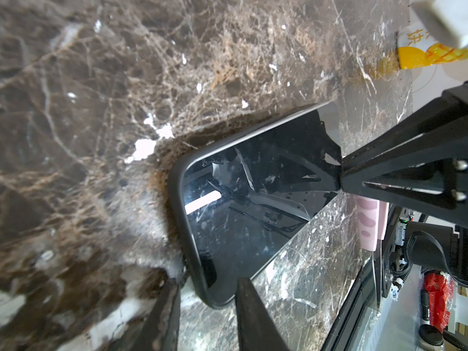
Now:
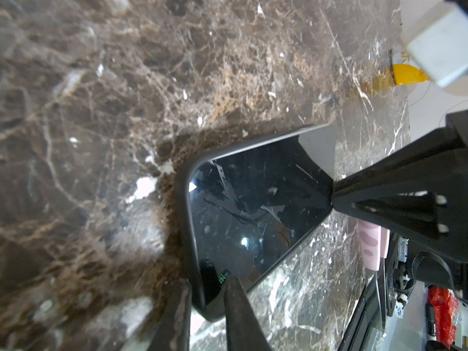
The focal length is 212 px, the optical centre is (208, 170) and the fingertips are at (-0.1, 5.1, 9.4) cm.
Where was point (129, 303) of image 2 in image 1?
[128, 261]
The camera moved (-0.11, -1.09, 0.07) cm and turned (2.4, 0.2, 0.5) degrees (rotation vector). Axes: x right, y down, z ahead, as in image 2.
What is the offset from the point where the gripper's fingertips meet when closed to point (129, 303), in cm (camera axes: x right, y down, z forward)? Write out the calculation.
Match in image 1: (128, 261)
Lens distortion: small
Corrected for the turn = (128, 261) rotated by (-2.4, -0.2, -0.5) degrees = (126, 273)
Parallax in y = 273 - 303 = -30 px
Pixels from centre = 273 - 170 = 103 px
Depth = (focal length * move down - pixels from centre * move ahead) / parallax = (212 * (-1.09) - 103 * 0.07) / (-30) = (-231.08 - 7.21) / (-30) = -238.29 / (-30) = 7.9 cm
Right of the camera ~ -2.9 cm
Down from the camera ~ 4.6 cm
Offset = (right, down, depth) - fingertips = (-2.9, 4.6, 7.9) - (-0.1, 5.1, 9.4) = (-2.8, -0.5, -1.5) cm
Between the fingers? maybe
